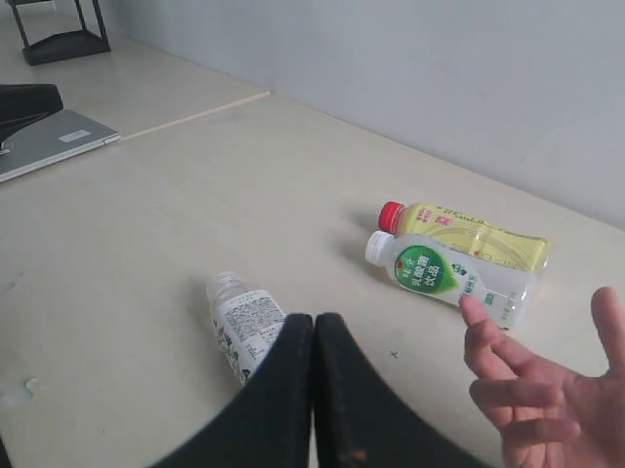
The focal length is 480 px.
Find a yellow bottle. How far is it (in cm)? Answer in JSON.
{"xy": [465, 233], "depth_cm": 56.0}
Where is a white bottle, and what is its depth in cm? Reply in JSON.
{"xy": [246, 316], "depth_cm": 44.3}
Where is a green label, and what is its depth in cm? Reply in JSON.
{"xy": [422, 270], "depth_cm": 52.1}
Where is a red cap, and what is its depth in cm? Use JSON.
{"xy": [387, 221], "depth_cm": 62.6}
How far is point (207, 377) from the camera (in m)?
0.469
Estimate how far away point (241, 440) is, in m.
0.067
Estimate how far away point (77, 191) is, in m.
0.771
